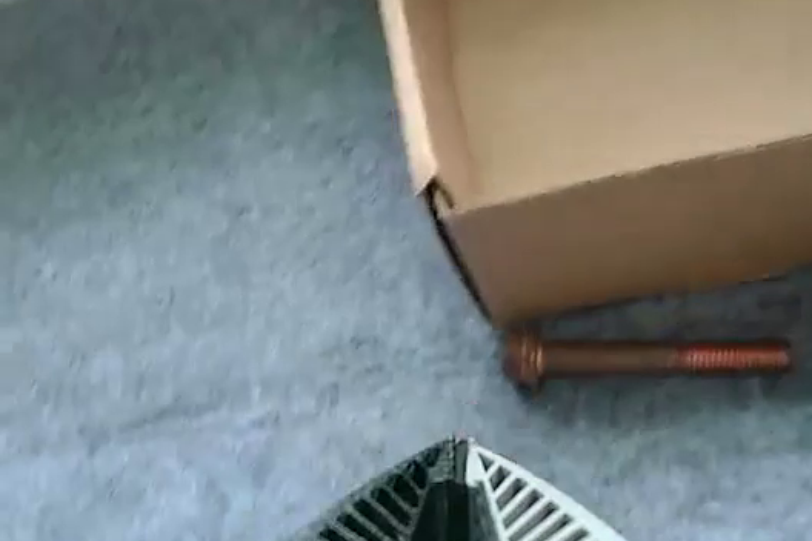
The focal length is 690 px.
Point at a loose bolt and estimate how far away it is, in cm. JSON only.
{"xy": [645, 357], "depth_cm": 17.2}
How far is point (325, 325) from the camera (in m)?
0.20
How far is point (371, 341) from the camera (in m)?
0.19
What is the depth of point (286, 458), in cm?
18.3
